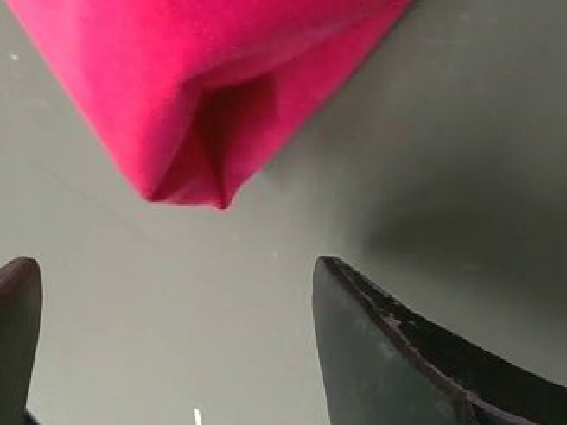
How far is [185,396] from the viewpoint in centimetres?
23.7

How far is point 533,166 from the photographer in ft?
0.389

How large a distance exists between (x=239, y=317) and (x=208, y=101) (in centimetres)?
7.7

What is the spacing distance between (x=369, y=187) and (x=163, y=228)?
8.3 centimetres

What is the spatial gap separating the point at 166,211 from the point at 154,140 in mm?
72

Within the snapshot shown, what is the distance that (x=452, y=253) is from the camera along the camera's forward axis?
0.137 metres

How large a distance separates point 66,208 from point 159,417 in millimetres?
87

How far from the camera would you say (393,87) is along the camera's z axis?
0.130 metres

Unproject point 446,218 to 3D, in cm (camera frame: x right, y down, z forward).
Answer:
(3.1, 0.1, 13.4)

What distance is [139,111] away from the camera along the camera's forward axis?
0.127m

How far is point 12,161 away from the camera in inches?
10.39

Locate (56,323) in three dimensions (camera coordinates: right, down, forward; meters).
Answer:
(-0.102, 0.050, 0.296)

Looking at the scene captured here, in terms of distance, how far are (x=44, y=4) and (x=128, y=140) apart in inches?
1.45

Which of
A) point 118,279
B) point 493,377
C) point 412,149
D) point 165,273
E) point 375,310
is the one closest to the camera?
point 493,377

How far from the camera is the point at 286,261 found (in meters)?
0.172

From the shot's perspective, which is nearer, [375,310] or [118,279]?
[375,310]

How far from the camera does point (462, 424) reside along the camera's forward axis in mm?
74

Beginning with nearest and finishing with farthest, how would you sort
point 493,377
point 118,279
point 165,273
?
point 493,377 < point 165,273 < point 118,279

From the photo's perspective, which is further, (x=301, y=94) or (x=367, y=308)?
(x=301, y=94)

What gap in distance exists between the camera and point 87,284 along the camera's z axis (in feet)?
0.848

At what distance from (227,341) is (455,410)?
13.5 cm

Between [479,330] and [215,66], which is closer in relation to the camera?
[215,66]

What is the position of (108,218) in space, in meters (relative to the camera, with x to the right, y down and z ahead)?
(-0.060, 0.002, 0.226)
